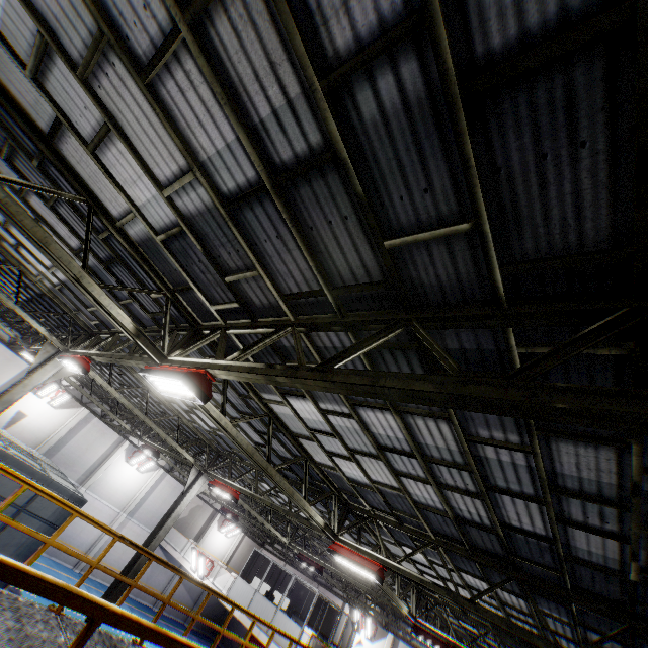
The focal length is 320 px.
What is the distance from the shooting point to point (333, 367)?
370cm

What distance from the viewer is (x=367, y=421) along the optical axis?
6.13 m

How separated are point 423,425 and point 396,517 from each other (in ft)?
17.2

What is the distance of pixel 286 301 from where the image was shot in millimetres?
4777

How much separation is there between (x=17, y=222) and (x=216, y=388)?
5.67 m

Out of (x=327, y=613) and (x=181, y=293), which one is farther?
(x=327, y=613)

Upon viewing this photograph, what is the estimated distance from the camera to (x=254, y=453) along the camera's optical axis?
770 centimetres

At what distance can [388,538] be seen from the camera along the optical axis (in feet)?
36.5

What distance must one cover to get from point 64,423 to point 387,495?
2498 centimetres

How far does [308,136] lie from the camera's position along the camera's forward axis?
9.68 feet

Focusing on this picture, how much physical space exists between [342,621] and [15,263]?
1321 inches

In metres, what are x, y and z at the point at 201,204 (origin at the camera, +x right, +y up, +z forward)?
(-1.61, 1.58, 4.28)

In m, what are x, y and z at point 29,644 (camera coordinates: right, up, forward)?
(-4.06, -4.43, 4.48)

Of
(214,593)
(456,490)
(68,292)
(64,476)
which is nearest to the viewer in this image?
(456,490)

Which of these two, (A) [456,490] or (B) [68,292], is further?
(B) [68,292]

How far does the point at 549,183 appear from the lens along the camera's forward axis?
2316mm

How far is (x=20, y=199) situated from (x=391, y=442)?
921 cm

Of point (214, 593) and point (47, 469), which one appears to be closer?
point (214, 593)

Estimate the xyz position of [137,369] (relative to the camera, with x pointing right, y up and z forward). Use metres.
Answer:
(-7.22, -1.74, 12.52)

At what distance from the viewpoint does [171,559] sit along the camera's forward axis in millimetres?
28266

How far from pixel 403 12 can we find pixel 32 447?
2984 cm

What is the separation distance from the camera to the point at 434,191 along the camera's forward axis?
2736 millimetres

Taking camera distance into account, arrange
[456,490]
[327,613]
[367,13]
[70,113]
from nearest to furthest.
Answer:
[367,13]
[70,113]
[456,490]
[327,613]
